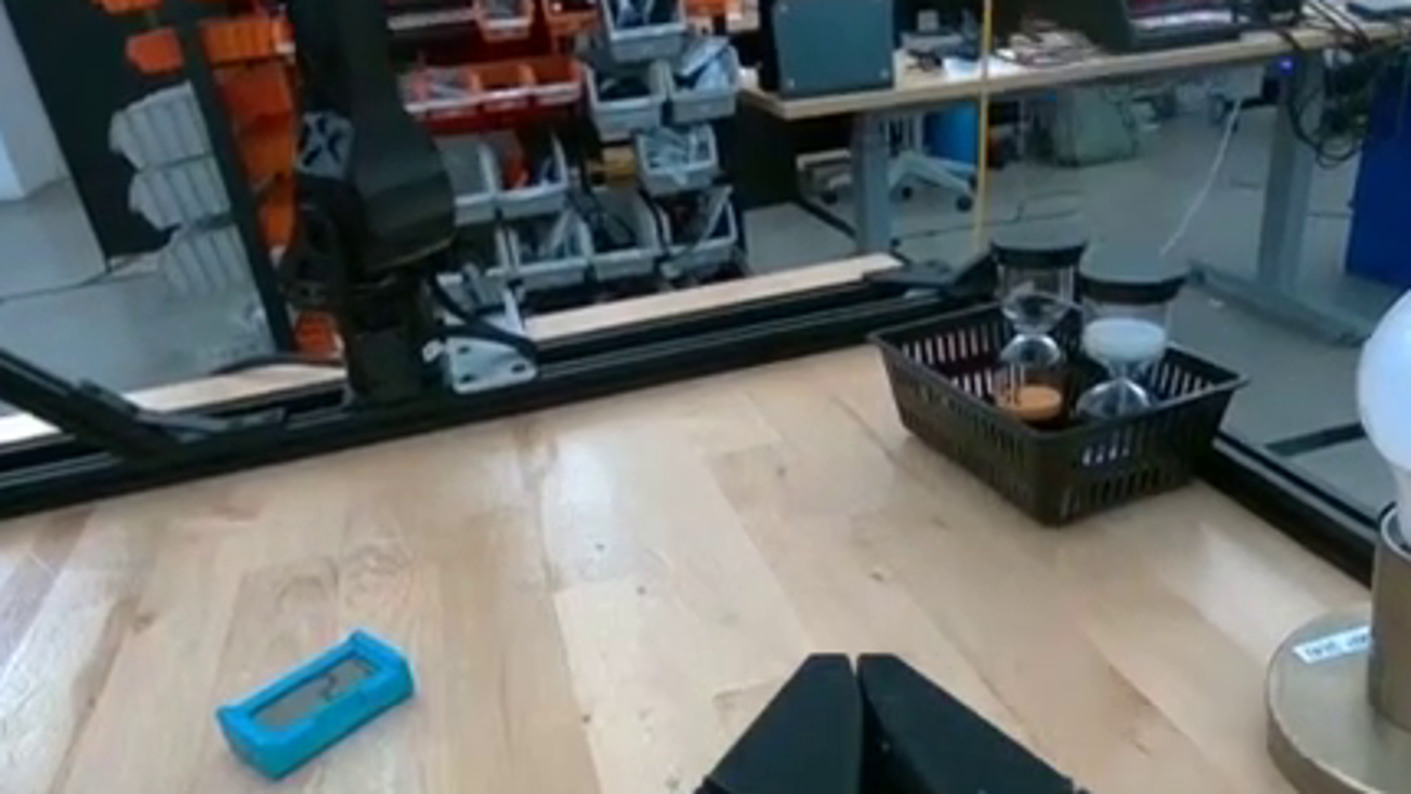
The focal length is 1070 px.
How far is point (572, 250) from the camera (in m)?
2.163
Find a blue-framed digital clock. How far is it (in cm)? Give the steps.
Location: (352, 684)
Edges: (237, 750), (402, 656)
Apparent span = sqrt((402 - 237)^2 + (750 - 656)^2) = 190 px
Real span: about 6.6 cm
Depth = focal length * real span / apparent span = 1070 * 6.6 / 190 = 37.2 cm
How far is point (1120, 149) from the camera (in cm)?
435.8
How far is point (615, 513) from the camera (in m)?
0.526
